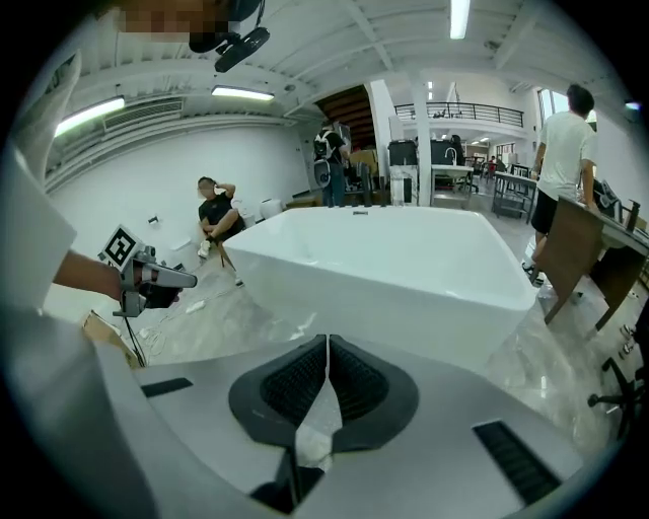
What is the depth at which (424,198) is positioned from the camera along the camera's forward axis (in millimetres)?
2513

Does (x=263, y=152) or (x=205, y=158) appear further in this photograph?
(x=263, y=152)

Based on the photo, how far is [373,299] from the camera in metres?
0.416

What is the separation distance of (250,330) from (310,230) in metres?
0.919

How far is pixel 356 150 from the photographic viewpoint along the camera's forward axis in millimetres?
2911

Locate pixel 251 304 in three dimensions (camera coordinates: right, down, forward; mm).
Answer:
(-646, 381, 1188)

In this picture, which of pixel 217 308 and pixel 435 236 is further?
pixel 217 308

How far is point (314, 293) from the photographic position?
22.31 inches

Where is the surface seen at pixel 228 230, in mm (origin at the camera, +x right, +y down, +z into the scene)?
(-1106, -324, 1508)

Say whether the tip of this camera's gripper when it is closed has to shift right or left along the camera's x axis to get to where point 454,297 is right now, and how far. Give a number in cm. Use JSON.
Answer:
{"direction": "right", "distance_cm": 28.7}

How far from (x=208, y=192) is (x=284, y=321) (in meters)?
1.742

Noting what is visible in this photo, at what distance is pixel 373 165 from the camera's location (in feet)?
9.091

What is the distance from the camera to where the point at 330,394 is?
566mm

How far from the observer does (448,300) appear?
287 millimetres

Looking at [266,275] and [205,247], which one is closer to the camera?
[266,275]

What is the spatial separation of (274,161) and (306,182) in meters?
1.401

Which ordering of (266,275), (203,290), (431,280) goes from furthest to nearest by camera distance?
(203,290), (431,280), (266,275)

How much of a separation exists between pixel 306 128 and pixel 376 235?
5270 mm

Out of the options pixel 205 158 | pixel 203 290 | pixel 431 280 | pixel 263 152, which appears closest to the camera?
pixel 431 280

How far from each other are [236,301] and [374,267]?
123.7 centimetres

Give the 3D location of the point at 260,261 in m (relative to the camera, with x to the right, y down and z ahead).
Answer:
(-0.327, 0.006, 0.696)

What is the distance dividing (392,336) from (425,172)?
3.001 metres

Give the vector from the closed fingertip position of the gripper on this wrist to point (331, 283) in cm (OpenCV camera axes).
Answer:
(1.6, 2.2, 37.4)

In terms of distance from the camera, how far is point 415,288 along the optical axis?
12.84 inches

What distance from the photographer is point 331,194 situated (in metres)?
2.705

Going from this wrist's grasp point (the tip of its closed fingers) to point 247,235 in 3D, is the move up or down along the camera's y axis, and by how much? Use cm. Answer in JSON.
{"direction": "up", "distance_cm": 23.4}

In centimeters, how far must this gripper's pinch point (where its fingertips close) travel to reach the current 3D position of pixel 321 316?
56.7
